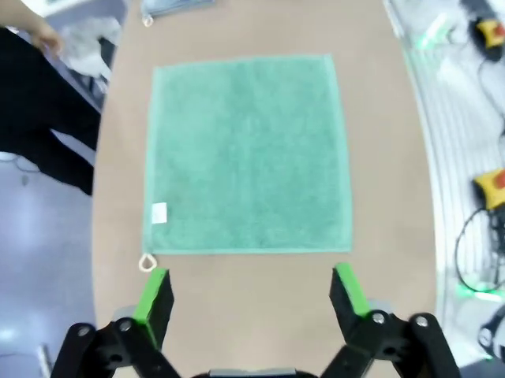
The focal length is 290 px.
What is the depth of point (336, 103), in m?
0.46
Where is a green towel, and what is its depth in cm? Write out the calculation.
Position in the image: (248, 164)
Endpoints: (147, 156), (347, 153)
Size in the image = √((347 − 147)² + (156 − 153)²) = 200 px
Actual size ≈ 33.9 cm
Depth = focal length × actual size / size in the image = 290 × 33.9 / 200 = 49.2 cm
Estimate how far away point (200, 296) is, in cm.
43.2
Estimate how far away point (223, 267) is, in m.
0.44
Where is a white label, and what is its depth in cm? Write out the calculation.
Position in the image: (158, 213)
Endpoints: (159, 202), (159, 223)
Size in the image = 223 − 202 = 21 px
Actual size ≈ 3.4 cm
Depth = focal length × actual size / size in the image = 290 × 3.4 / 21 = 47.0 cm
